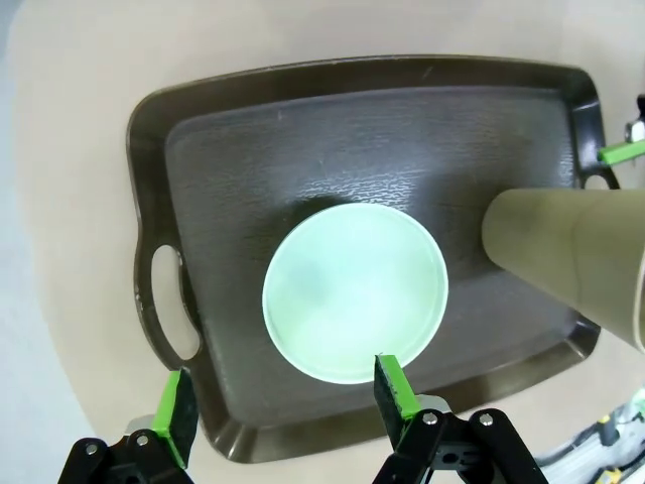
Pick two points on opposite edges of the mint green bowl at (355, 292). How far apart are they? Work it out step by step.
Actual size ≈ 11.4 cm
Edge pixels: (268, 331), (440, 253)
Size in pixels = sqrt((440 - 268)^2 + (331 - 253)^2) = 189 px
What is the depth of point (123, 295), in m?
0.253
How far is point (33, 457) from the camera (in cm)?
27.3
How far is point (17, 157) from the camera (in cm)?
21.9
